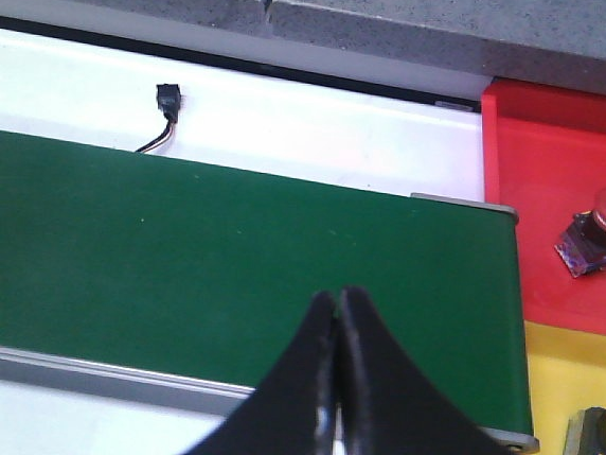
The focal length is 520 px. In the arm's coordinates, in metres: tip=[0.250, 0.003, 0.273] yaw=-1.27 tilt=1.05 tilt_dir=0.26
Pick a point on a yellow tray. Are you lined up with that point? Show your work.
Yellow tray: at (580, 369)
Going straight down, the gripper lands: below the picture
Error right in the picture ~ 0.186 m
Error up in the picture ~ 0.091 m
Picture right, in the arm's axes = (cos(yaw), sin(yaw)) = (cos(-1.27), sin(-1.27)) = (0.296, -0.955)
Picture up, in the arm's axes = (-sin(yaw), cos(yaw)) = (0.955, 0.296)
Move = error right * picture right + error up * picture up = 0.186 * (0.296, -0.955) + 0.091 * (0.955, 0.296) = (0.142, -0.151) m
Target = tip + move = (0.250, 0.003) + (0.142, -0.151) = (0.392, -0.148) m
Length of the move = sqrt(0.142**2 + (-0.151)**2) = 0.207 m
Lined up (within 0.02 m)? 0.207 >= 0.02, so no
